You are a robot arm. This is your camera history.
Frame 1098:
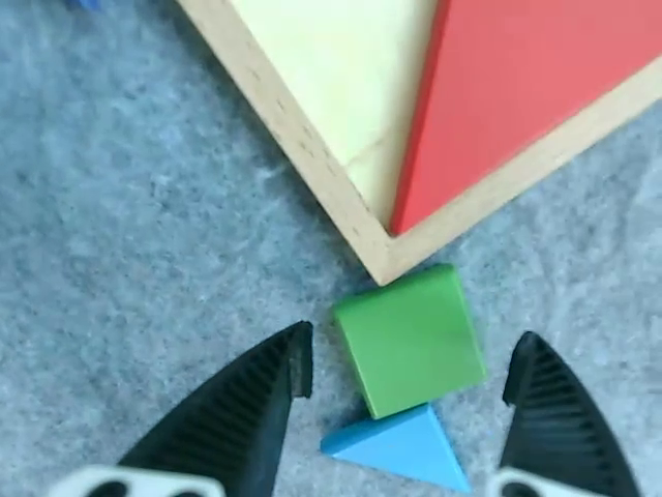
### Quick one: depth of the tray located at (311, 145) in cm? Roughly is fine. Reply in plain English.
Its depth is about 11 centimetres.

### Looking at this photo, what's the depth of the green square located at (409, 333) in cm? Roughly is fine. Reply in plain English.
Close to 13 centimetres.

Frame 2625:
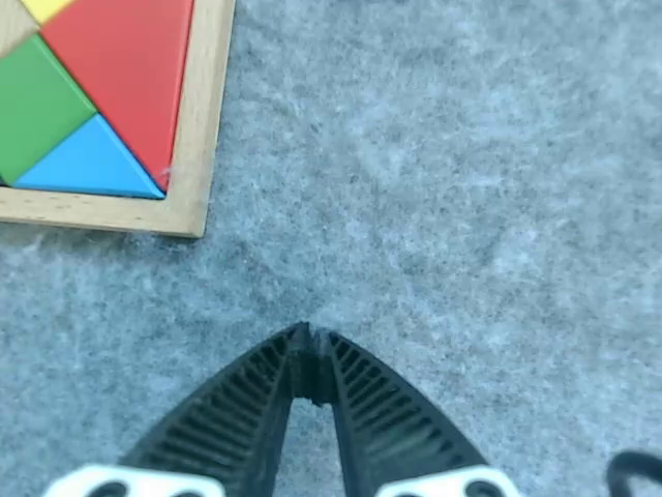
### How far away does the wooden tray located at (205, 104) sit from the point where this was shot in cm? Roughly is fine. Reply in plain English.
I'd estimate 14 centimetres.

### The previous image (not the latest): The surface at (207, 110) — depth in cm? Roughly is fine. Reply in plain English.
Maybe 12 centimetres.

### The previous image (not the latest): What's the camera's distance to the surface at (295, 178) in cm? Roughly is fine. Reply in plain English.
About 12 centimetres.

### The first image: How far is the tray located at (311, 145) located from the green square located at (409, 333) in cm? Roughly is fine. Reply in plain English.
My estimate is 6 centimetres.

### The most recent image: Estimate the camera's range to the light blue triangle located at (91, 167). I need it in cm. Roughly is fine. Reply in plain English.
I'd say 14 centimetres.

